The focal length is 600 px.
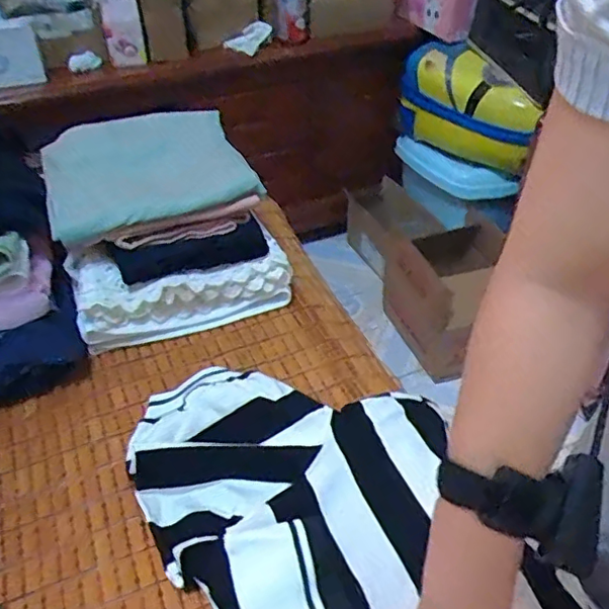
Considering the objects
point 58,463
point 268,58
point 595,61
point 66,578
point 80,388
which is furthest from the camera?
point 268,58

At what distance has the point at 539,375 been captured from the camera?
34.7cm

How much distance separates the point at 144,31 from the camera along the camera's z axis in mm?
1289

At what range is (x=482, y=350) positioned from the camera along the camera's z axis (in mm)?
355

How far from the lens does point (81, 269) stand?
2.153ft

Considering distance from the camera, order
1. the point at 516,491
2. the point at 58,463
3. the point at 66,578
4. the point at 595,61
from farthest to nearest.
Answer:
the point at 58,463 → the point at 66,578 → the point at 516,491 → the point at 595,61

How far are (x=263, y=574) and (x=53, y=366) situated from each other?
32.6 cm

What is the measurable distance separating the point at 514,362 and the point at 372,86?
1326 mm

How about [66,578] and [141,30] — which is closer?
[66,578]

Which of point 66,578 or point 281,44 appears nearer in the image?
point 66,578

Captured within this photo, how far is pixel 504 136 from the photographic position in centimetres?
135.9

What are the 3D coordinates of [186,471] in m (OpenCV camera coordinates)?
(-0.102, 0.146, 0.523)

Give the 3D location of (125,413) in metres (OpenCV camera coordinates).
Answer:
(-0.182, 0.111, 0.611)

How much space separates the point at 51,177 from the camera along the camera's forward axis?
0.69 m

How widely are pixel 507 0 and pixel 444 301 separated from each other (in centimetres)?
63.2

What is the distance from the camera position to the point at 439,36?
1.36 meters

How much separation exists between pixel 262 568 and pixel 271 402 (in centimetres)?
17.4

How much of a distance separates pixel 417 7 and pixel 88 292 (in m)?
1.21

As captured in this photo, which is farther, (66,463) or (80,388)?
(80,388)

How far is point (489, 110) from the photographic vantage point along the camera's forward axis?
1336mm

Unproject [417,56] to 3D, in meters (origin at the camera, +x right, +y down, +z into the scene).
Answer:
(0.259, -0.570, 1.380)

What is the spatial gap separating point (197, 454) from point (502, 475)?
27.1 cm

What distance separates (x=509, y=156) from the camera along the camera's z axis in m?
1.37
